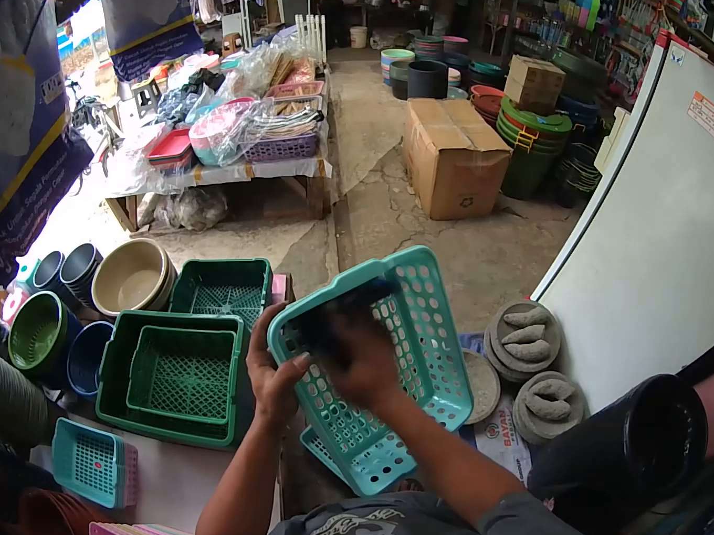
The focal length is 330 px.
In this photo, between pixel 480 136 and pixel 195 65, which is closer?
pixel 480 136

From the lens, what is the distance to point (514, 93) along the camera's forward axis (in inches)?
64.21

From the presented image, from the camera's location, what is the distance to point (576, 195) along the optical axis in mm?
1886

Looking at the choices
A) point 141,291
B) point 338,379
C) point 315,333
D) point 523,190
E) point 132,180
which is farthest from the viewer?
point 523,190

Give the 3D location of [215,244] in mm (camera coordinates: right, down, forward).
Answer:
(-845, -130, 1804)

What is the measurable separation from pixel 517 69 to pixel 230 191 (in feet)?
6.283

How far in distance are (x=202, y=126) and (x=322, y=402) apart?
1.546 metres

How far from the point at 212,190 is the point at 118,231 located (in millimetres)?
976

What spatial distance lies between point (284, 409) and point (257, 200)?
1788 mm

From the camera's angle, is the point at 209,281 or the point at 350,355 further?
the point at 209,281

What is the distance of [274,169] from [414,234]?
0.888 m

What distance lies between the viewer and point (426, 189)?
1.846m

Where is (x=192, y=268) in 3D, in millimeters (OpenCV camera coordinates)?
(-594, 9, 1065)

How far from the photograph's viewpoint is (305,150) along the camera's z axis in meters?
1.589

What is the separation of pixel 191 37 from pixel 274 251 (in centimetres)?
151.5

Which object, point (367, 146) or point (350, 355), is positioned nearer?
point (350, 355)

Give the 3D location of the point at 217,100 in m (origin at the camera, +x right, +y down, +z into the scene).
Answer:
(-0.956, -1.112, 1.831)

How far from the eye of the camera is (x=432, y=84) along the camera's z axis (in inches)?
77.76

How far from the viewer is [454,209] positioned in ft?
6.100

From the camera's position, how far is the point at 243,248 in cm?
183.5

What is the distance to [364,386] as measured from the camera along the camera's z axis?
360 millimetres

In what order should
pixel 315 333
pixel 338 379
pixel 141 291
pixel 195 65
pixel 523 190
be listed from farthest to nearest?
pixel 195 65, pixel 523 190, pixel 141 291, pixel 315 333, pixel 338 379

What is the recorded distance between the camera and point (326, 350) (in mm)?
398
